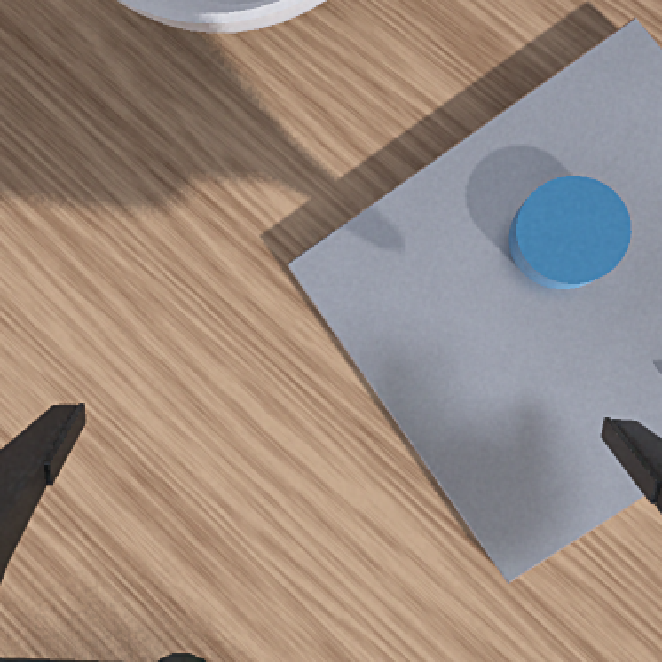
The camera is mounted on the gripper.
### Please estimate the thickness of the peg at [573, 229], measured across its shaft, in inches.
1.0

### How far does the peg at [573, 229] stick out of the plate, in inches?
0.4

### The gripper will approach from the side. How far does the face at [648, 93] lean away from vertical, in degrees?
90

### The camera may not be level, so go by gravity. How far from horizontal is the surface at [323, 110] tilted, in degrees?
0

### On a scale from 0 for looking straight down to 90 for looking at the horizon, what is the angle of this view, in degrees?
6

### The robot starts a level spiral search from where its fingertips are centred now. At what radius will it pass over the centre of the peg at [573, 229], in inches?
2.5

